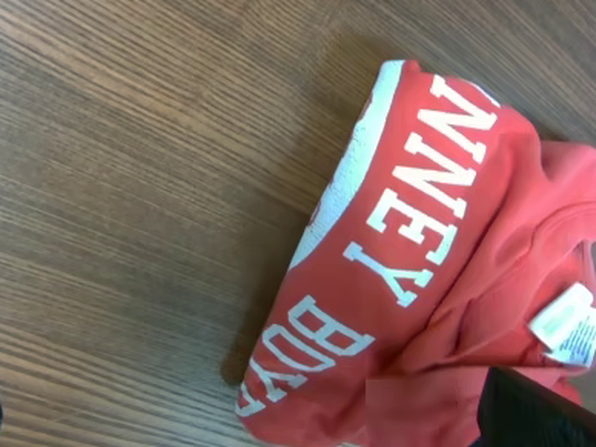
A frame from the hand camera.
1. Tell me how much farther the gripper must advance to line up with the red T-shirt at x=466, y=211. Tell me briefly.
Something like 15.6 cm.
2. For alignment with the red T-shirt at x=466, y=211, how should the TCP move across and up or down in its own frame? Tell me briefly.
It's 11.3 cm right and 3.7 cm down.
